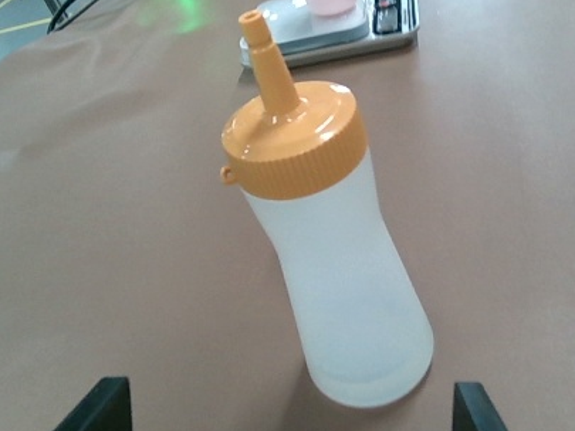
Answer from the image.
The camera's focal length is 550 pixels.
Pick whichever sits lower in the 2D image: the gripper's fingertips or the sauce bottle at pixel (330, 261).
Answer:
The gripper's fingertips are lower in the 2D image.
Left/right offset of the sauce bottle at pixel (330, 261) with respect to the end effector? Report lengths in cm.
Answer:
For the fingers to line up with the sauce bottle at pixel (330, 261), the hand should shift 1.0 cm to the right.
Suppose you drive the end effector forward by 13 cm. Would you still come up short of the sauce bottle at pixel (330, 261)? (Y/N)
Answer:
N.
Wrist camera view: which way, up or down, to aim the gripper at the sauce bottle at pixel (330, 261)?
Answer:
From the wrist cam's viewpoint, getting the tool on the sauce bottle at pixel (330, 261) means going up.
